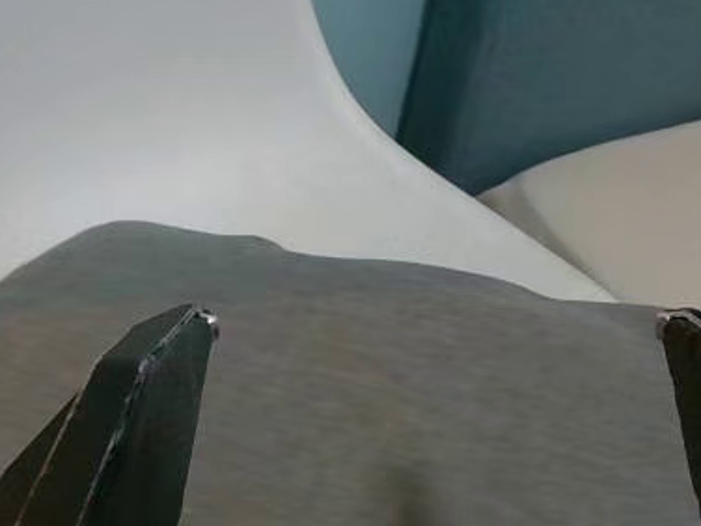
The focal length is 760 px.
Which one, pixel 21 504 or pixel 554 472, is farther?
pixel 554 472

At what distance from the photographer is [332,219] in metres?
0.47

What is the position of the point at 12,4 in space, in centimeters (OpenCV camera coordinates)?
(-16.2, -12.4, 37.4)

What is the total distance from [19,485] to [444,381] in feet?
0.55

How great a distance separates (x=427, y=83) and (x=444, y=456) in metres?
0.46

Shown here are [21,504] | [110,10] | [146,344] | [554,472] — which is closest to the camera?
[21,504]

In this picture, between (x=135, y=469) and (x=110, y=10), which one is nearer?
(x=135, y=469)

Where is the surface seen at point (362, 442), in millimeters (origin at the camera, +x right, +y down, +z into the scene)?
(4, 50, 215)

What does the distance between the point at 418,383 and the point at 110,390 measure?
0.507 feet

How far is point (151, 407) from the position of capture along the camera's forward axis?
8.9 cm

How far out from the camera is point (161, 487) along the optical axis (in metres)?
0.09

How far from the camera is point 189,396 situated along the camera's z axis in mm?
106

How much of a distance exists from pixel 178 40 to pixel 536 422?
31.4 cm

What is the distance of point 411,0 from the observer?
572 millimetres

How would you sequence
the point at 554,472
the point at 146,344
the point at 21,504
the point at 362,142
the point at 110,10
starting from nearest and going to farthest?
the point at 21,504 < the point at 146,344 < the point at 554,472 < the point at 110,10 < the point at 362,142

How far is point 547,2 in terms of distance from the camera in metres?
0.53

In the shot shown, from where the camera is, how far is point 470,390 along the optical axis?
23.0cm

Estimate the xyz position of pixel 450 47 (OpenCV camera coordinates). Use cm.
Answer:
(7.9, -16.7, 58.6)

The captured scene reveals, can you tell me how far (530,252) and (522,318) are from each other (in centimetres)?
23.0

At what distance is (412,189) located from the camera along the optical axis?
1.646ft

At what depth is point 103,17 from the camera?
40.6 centimetres
